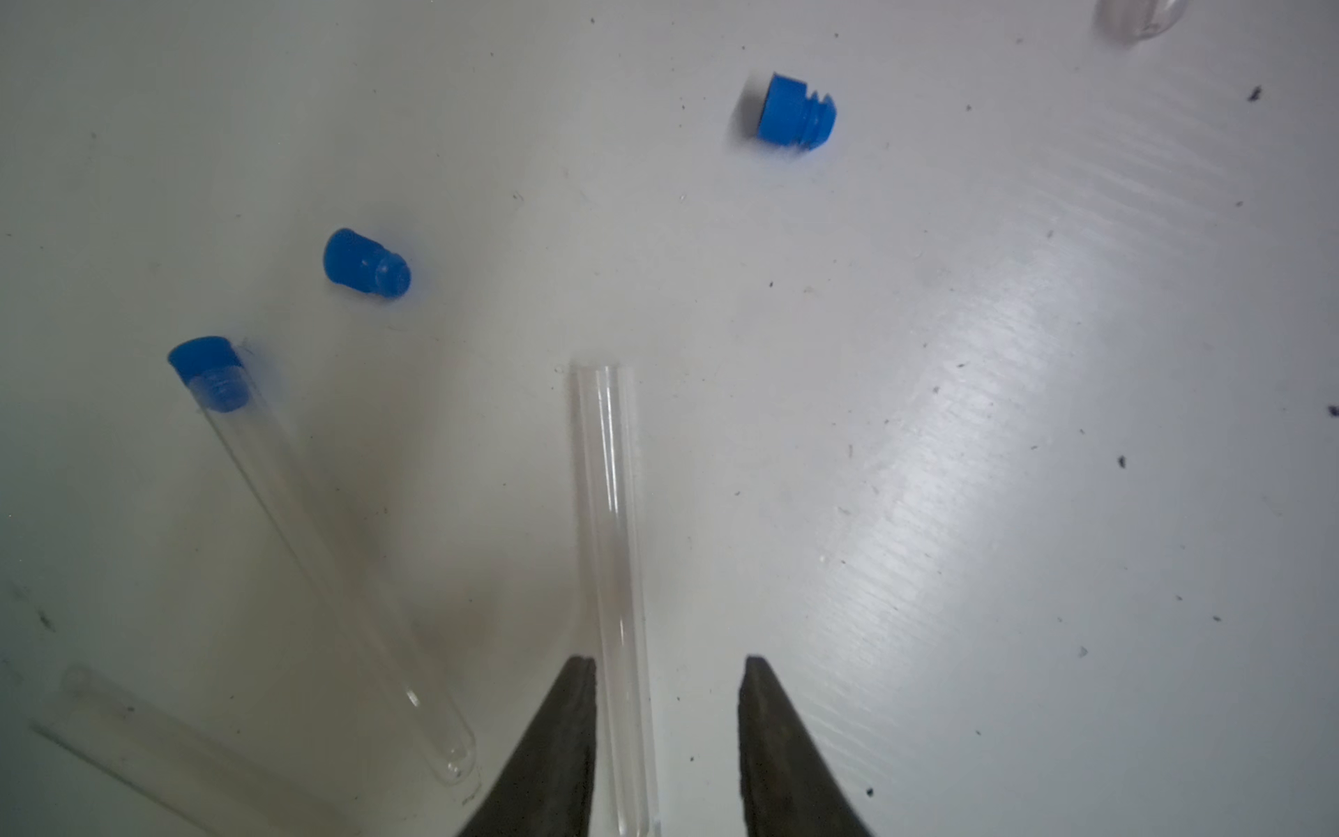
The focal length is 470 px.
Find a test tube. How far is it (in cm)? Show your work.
Position in the image: (323, 542)
Endpoints: (196, 340), (469, 772)
Apparent span = √((469 − 196)² + (772 − 340)²) = 511 px
Actual span ≈ 16.2 cm
Depth = focal length × actual span / apparent span = 470 × 16.2 / 511 = 14.9 cm
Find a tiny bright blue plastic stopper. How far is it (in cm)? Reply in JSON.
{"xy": [206, 358], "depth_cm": 15.0}
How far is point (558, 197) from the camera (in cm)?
15.0
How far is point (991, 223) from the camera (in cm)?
13.9
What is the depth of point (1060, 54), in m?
0.135
